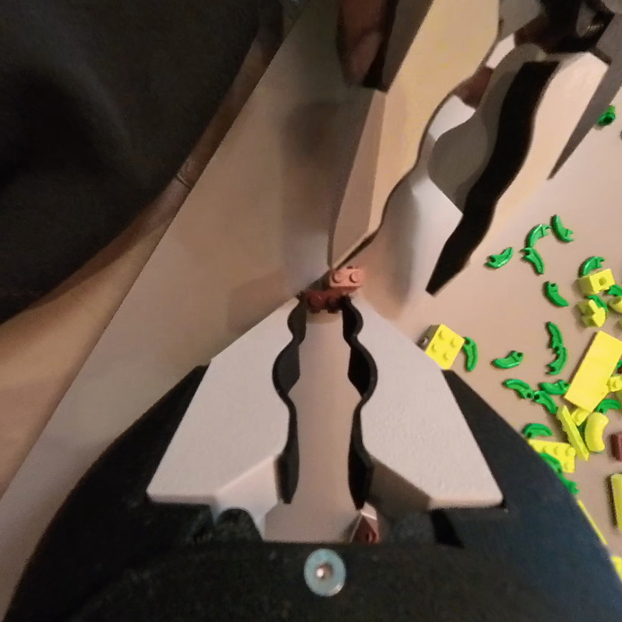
Where along the depth axis is the surface at <586, 486>, counting from the camera? Use inches. Answer: 7.7 in
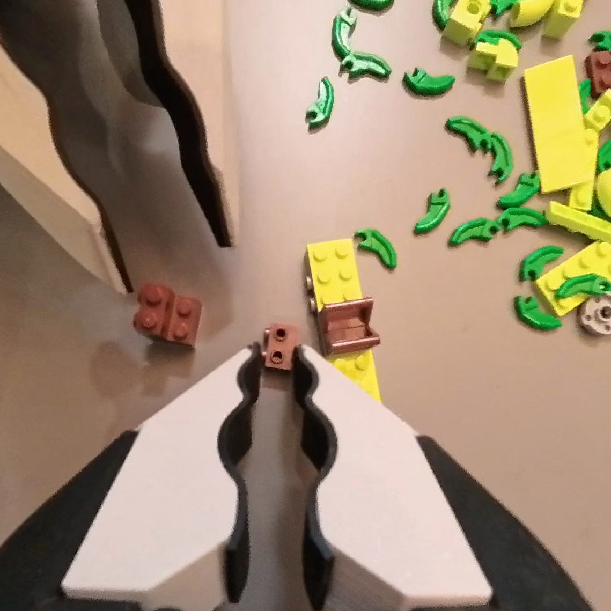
Where along the depth axis is the surface at <202, 242>, counting from the camera? Use inches. Answer: 6.6 in
